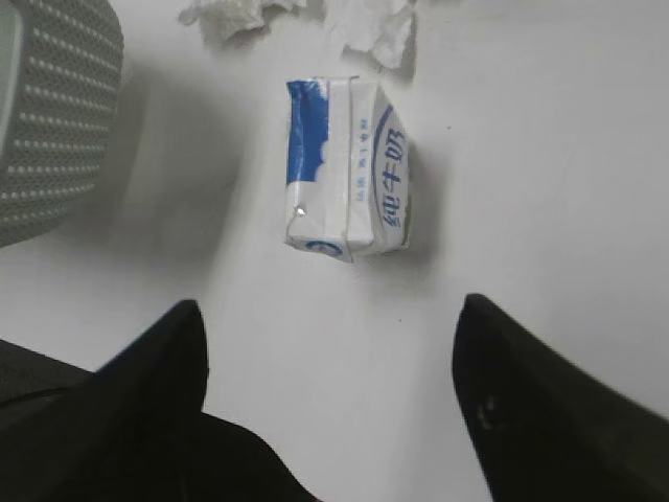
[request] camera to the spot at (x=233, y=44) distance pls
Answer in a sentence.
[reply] The spot at (x=233, y=44) sits about 0.324 m away.
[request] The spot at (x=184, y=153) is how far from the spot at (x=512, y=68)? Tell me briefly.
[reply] Approximately 0.202 m.
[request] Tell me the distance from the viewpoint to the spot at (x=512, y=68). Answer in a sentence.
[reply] The camera is 0.286 m from the spot at (x=512, y=68).
